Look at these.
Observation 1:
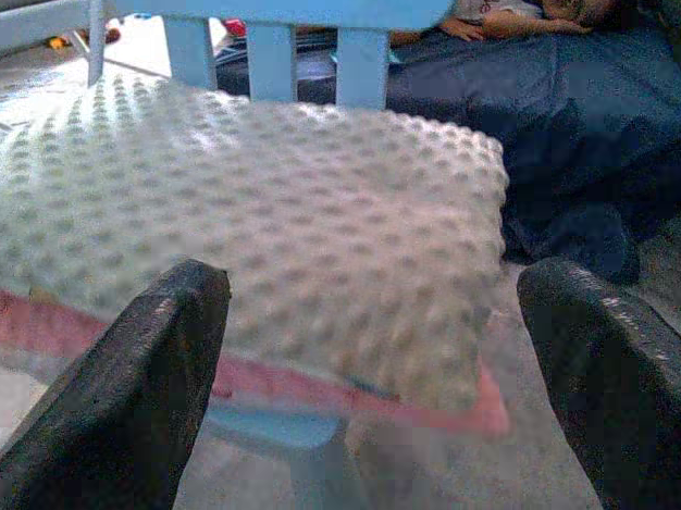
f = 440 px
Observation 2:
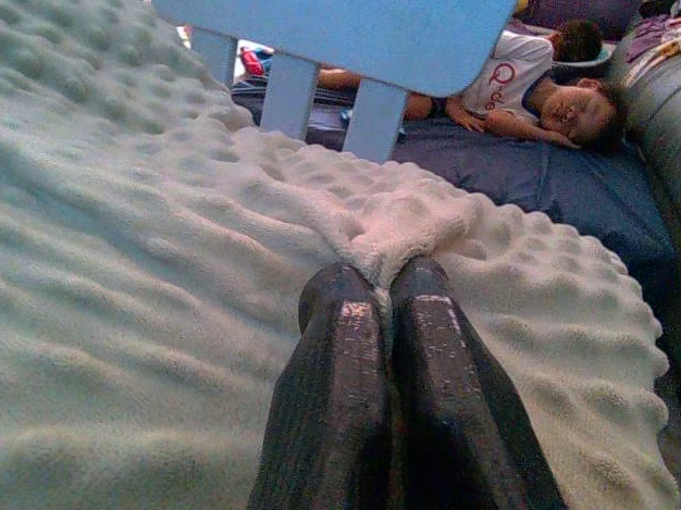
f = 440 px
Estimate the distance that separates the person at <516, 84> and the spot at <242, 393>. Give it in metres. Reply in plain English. Close to 1.100 meters.
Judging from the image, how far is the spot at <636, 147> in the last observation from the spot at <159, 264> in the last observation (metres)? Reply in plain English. That's roughly 1.183 meters.
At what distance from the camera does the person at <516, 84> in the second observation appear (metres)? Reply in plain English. Depth: 1.011 meters.
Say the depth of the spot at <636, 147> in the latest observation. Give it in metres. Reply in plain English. 1.004 meters from the camera.
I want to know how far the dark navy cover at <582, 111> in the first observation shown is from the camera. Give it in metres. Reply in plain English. It's 0.691 meters away.
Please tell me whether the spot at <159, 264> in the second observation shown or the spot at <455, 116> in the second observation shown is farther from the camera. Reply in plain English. The spot at <455, 116> in the second observation shown, I'd say.
